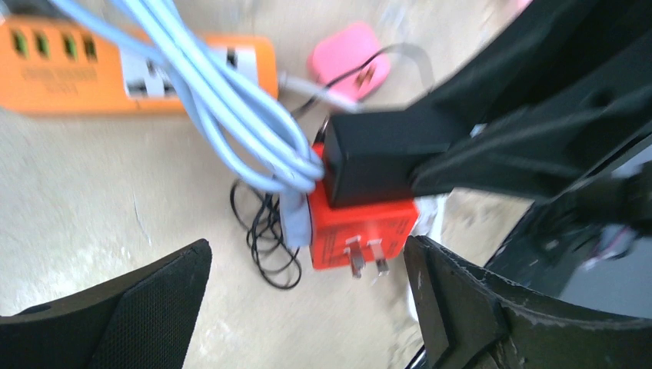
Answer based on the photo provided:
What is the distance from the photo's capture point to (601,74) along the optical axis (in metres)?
0.126

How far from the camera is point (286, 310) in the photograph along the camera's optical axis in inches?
10.90

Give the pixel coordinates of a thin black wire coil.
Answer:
[265,231]

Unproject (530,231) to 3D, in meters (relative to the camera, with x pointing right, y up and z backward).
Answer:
(0.247, -0.054, -0.406)

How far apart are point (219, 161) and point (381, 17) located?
0.679 feet

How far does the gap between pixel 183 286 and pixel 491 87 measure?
0.555 ft

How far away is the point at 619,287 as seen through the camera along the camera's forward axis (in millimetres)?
494

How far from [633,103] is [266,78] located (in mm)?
202

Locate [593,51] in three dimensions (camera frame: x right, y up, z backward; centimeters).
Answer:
(11.9, 6.1, -14.8)

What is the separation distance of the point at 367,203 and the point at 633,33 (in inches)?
5.26

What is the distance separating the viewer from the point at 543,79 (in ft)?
0.555

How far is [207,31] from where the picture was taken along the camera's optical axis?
0.248 metres

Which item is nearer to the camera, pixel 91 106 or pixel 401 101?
pixel 91 106

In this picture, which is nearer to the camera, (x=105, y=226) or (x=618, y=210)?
(x=105, y=226)

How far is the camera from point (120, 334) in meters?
0.083

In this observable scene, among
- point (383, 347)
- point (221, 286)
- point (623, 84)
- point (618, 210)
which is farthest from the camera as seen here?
point (618, 210)

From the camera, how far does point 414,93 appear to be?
333 millimetres

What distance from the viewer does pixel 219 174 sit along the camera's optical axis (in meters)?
0.253

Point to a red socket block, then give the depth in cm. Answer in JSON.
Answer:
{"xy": [361, 231], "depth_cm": 18.3}
